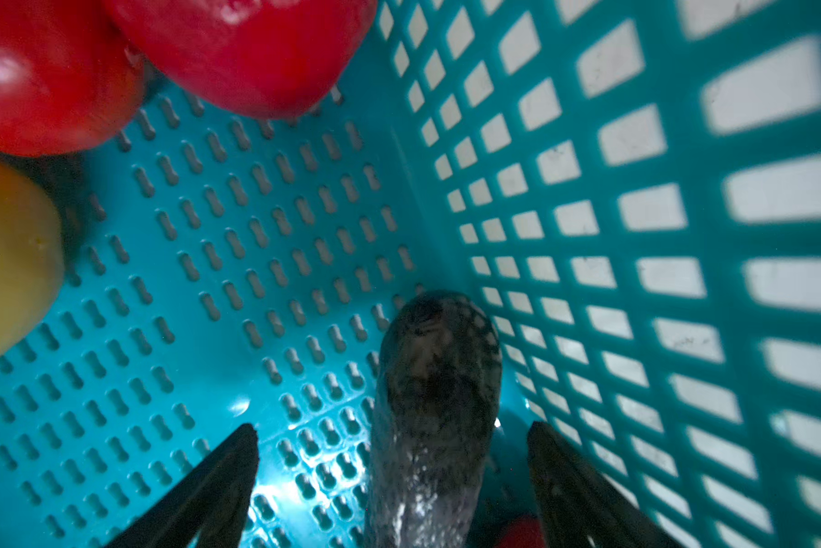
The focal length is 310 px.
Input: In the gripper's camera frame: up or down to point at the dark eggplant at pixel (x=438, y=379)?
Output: Up
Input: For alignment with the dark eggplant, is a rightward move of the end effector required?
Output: Yes
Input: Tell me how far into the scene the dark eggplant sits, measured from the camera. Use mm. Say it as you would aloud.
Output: Eighty-three millimetres
